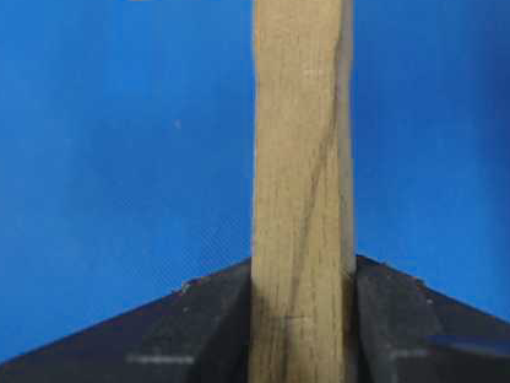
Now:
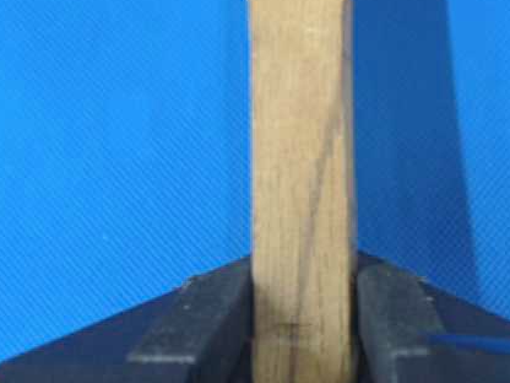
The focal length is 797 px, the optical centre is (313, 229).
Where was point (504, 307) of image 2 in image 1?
hidden
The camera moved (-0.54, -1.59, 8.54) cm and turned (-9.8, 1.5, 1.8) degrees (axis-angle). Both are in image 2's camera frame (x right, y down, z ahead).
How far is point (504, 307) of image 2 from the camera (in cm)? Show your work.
Same point in image 1: hidden, so can't triangulate
Depth by eye ≈ 16.7 cm
